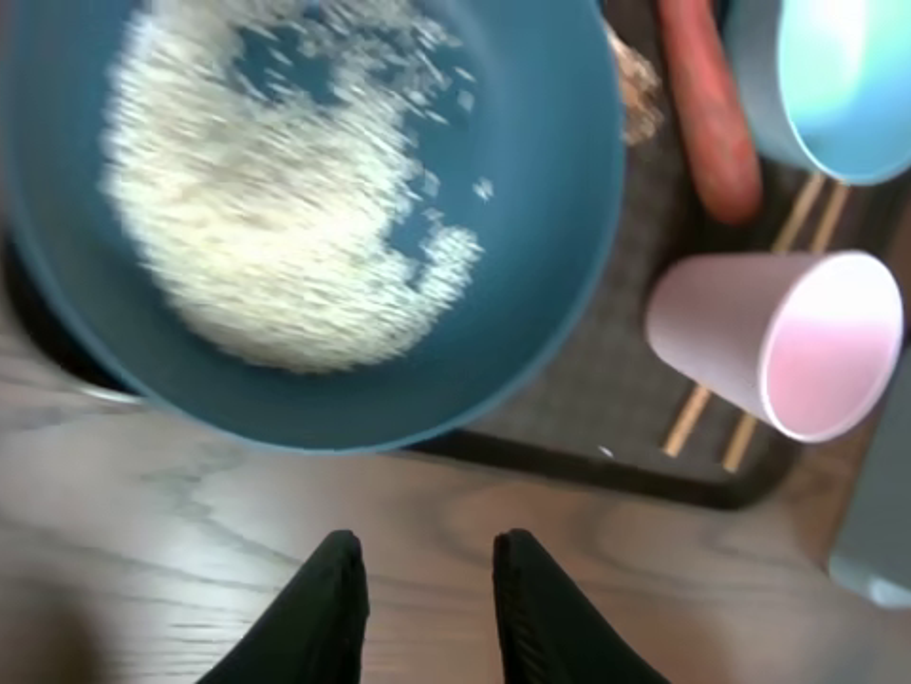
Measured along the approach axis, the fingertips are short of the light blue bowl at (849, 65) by 26.8 cm.
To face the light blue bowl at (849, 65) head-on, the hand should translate 21.1 cm right and 6.2 cm up.
